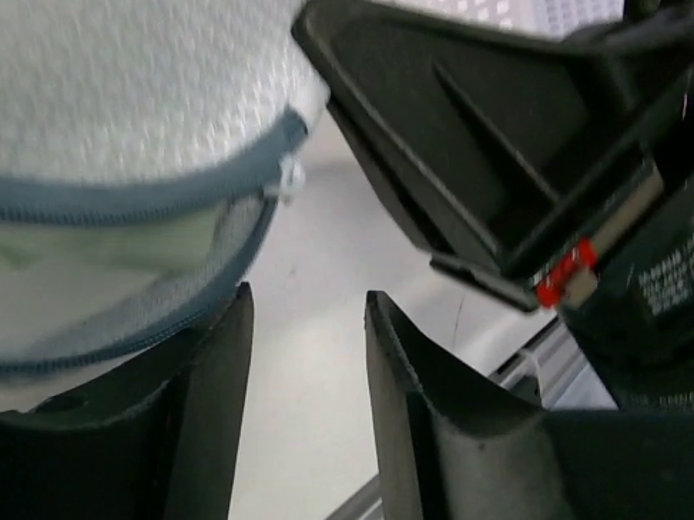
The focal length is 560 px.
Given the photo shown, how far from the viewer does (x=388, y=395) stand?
0.307 feet

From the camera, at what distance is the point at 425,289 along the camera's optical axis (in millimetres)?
400

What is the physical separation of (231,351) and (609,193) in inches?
3.99

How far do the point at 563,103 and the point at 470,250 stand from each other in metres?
0.05

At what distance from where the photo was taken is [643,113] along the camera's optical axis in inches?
5.77

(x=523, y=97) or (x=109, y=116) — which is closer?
(x=109, y=116)

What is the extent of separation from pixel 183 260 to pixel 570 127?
0.355 ft

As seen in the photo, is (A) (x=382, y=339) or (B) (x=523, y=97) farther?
(B) (x=523, y=97)

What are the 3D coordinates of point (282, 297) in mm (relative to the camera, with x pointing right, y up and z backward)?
(-34, -19, -294)

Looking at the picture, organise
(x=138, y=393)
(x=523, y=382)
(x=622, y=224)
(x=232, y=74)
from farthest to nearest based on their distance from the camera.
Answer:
(x=523, y=382) > (x=622, y=224) > (x=232, y=74) > (x=138, y=393)

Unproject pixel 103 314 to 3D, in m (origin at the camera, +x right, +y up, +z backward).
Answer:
(-0.047, -0.010, -0.107)

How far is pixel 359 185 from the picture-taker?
34.7 centimetres

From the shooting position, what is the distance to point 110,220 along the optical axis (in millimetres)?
88

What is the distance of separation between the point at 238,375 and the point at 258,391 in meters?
0.16

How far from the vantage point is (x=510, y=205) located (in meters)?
0.15

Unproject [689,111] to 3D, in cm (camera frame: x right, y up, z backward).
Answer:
(9.4, 4.1, -15.3)

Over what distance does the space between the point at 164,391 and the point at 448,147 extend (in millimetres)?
91

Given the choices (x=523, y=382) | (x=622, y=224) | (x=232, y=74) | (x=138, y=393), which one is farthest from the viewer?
(x=523, y=382)

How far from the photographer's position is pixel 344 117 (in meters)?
0.14

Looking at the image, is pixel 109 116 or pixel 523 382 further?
pixel 523 382

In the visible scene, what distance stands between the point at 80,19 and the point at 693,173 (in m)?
0.15

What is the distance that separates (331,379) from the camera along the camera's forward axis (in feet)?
1.05

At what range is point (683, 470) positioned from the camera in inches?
1.27
